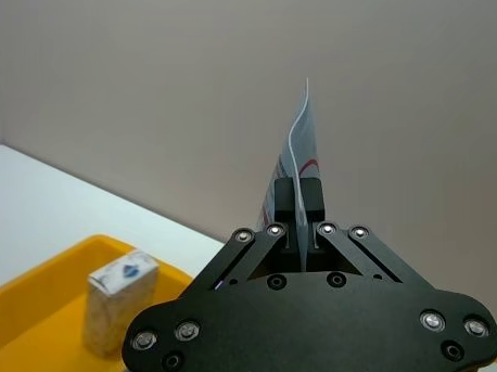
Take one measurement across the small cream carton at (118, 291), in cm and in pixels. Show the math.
Physical span ≈ 10.3 cm
Opposite edges: (82, 341), (146, 254)
Span in the image = √((146 - 82)² + (341 - 254)²) = 108 px
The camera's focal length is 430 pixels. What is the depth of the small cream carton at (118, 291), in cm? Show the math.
Depth = focal length · physical span / span in the image = 430 · 10.3 / 108 = 41.0 cm
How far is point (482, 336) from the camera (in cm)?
10.1
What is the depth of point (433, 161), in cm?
42.1
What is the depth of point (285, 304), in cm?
11.1
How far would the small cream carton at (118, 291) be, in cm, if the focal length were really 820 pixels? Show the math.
Depth = focal length · physical span / span in the image = 820 · 10.3 / 108 = 78.2 cm
